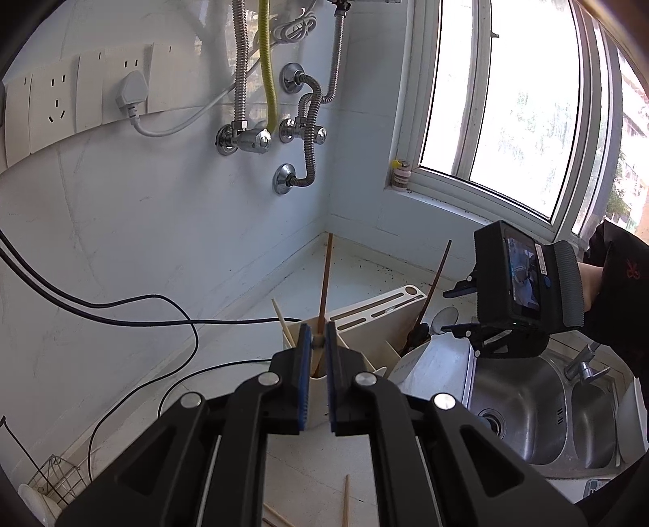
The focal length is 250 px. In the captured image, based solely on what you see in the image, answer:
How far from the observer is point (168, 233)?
0.290 meters

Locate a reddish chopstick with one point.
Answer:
[325,284]

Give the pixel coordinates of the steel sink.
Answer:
(540, 410)

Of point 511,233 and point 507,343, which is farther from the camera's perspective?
point 507,343

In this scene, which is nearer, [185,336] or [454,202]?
[185,336]

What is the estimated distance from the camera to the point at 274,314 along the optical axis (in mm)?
515

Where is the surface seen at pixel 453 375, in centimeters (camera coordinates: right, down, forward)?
(26.3, 20.6, 41.3)

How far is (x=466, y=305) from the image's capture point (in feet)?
1.921

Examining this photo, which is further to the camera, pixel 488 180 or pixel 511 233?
pixel 488 180

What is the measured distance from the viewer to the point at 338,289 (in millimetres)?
602

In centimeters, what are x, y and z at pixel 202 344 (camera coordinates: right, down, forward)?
(-22.3, 13.5, 41.7)

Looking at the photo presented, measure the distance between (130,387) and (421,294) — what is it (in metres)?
0.487

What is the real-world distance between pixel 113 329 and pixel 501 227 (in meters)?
0.451

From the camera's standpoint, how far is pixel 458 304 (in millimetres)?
588

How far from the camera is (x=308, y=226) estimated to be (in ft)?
2.129

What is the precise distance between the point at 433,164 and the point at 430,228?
185 millimetres

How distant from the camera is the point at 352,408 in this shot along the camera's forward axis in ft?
0.216

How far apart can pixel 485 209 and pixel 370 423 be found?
67.0 cm

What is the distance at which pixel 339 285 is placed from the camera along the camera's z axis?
61.2cm
